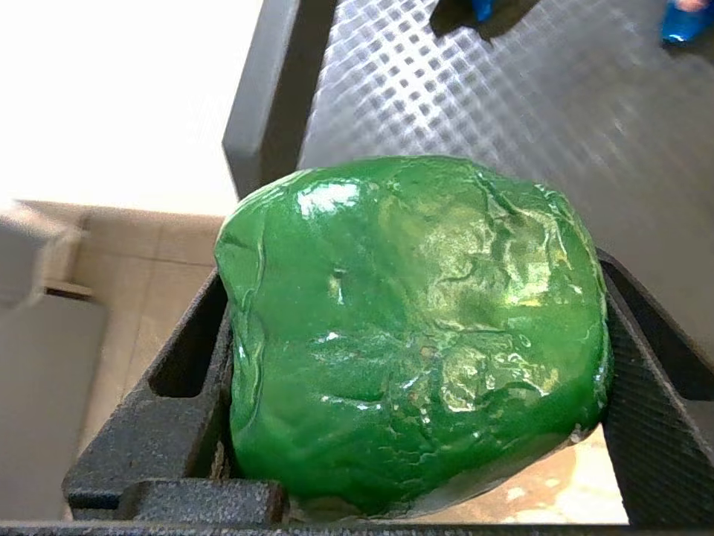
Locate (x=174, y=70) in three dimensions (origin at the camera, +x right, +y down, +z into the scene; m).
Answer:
(-0.116, -0.126, 0.311)

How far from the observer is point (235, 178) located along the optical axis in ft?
0.849

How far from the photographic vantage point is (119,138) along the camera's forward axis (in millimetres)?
310

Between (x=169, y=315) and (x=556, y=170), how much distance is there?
3.669 feet

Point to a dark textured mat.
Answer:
[496, 97]

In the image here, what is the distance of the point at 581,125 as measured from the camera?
0.250m

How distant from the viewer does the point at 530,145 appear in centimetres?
25.3

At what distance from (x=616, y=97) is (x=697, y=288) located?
106mm

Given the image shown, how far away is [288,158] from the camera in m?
0.273

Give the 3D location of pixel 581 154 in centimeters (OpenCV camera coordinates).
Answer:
(11.7, -5.9, 24.7)

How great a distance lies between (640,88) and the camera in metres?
0.247

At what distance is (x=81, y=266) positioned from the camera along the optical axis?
49.83 inches

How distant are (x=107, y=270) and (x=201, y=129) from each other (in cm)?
110.1

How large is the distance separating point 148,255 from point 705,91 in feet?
3.995

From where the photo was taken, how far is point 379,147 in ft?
0.885

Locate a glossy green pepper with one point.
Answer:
[415,327]
